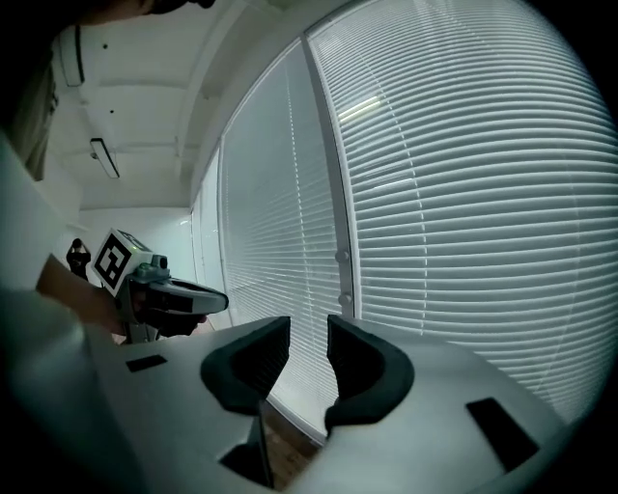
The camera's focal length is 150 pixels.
I'd like the distance from the camera to the spot at pixel (x=283, y=163). Report lengths in mm.
=> around 521 mm
For the spot at pixel (x=330, y=248) and the spot at pixel (x=308, y=282), which is farther from the camera?
=> the spot at pixel (x=308, y=282)
Check whether the distance from the camera to the spot at pixel (x=418, y=305) is below 450 mm. Yes or no?
=> yes
Determine whether the spot at pixel (x=209, y=211) is positioned at a distance of less than 1000 mm from the camera. Yes or no?
=> no
Give the depth of the spot at pixel (x=337, y=123) relative to the camera. Report lengths in mm.
=> around 345 mm
Checking: how far is the spot at pixel (x=291, y=274) from my camera right now? Report lengths in mm.
=> around 524 mm
